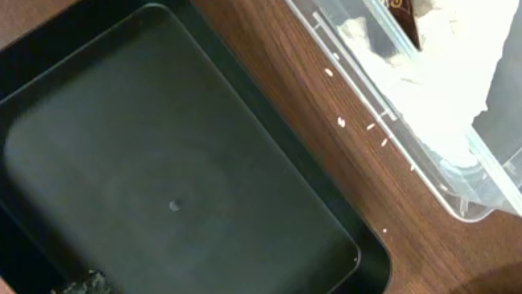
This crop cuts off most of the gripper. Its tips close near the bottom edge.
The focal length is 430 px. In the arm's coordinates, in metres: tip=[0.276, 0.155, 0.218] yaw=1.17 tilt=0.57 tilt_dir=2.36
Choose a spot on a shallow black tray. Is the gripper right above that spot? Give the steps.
Shallow black tray: at (106, 156)
Going straight down, the gripper lands at: (249, 206)
Error right in the picture: about -0.100 m
Error up in the picture: about 0.035 m
Picture right, in the arm's axes = (cos(yaw), sin(yaw)) = (cos(1.17), sin(1.17)) = (0.390, 0.921)
Picture up, in the arm's axes = (-sin(yaw), cos(yaw)) = (-0.921, 0.390)
Move = error right * picture right + error up * picture up = -0.100 * (0.390, 0.921) + 0.035 * (-0.921, 0.390) = (-0.071, -0.078) m
New position = tip + move = (0.276, 0.155) + (-0.071, -0.078) = (0.205, 0.077) m
Distance to move = sqrt((-0.071)^2 + (-0.078)^2) = 0.105 m
Lined up (within 0.02 m)? 0.105 >= 0.02, so no
